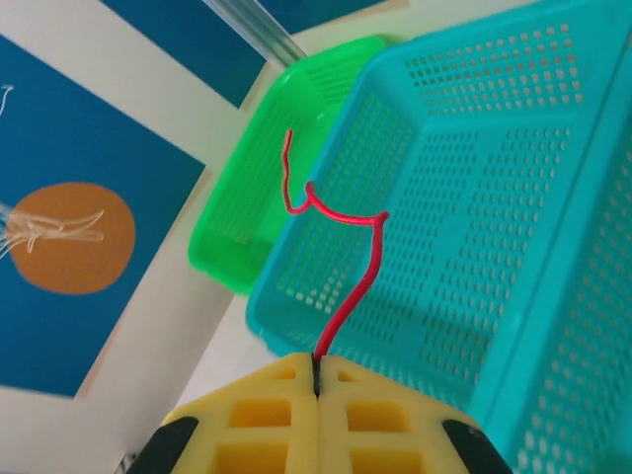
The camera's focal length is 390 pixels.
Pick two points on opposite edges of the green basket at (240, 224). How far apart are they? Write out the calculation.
True size ~ 36.7 cm
Edge pixels: (211, 276), (339, 46)
Size in the image = sqrt((339 - 211)**2 + (276 - 46)**2) = 263 px
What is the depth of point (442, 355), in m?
0.346
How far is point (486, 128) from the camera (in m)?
0.421
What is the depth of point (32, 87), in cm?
47.8
